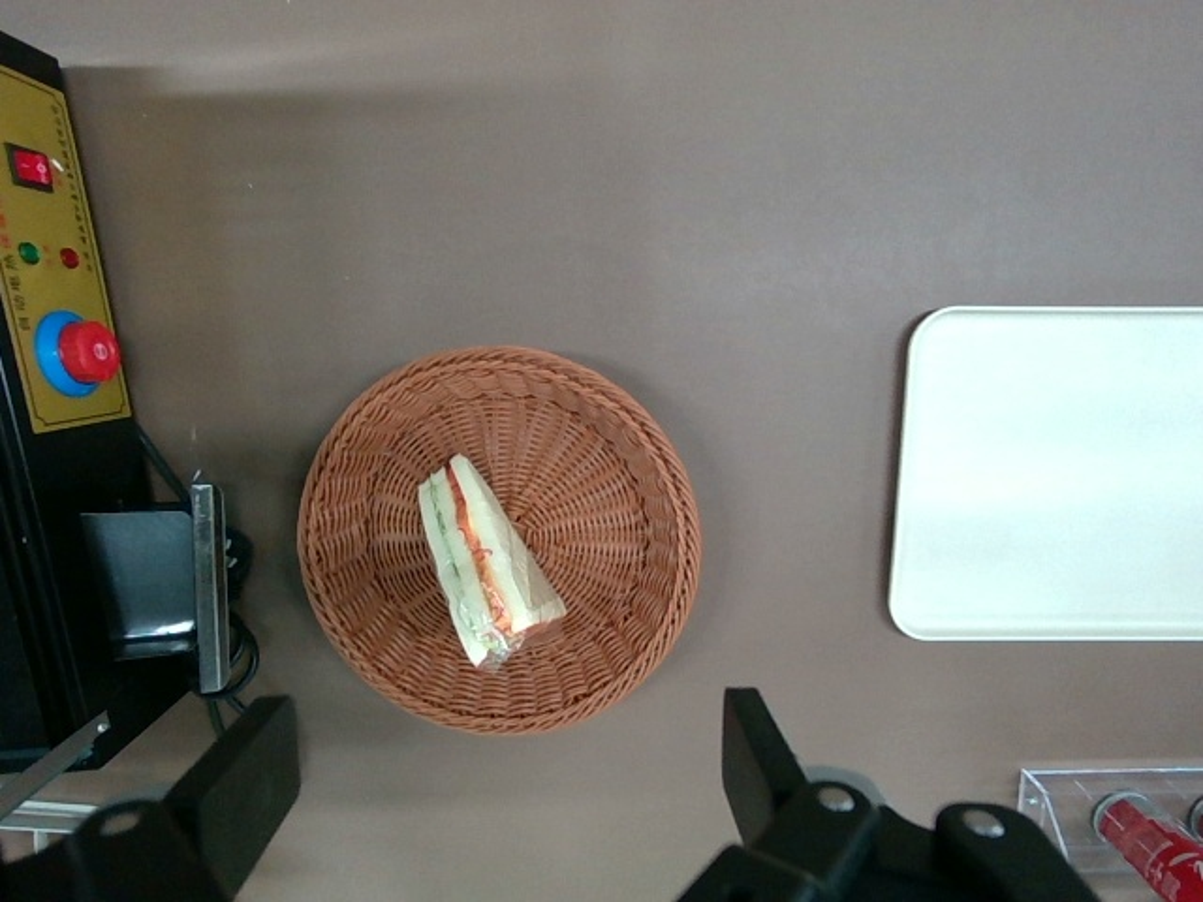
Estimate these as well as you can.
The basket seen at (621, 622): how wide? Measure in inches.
For the basket seen at (621, 622), the width is 11.5 inches.
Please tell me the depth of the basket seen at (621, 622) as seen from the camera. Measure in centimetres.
The estimated depth of the basket seen at (621, 622) from the camera is 57.3 centimetres.
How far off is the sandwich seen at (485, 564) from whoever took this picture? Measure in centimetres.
The z-distance from the camera to the sandwich seen at (485, 564) is 48.9 centimetres.
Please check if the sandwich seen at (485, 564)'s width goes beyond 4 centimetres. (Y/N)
Y
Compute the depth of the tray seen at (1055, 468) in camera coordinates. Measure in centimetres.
Along the camera's viewing axis, the tray seen at (1055, 468) is 56.7 centimetres out.
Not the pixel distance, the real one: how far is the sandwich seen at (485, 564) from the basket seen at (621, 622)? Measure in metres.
distance from the sandwich seen at (485, 564) to the basket seen at (621, 622) is roughly 0.137 metres
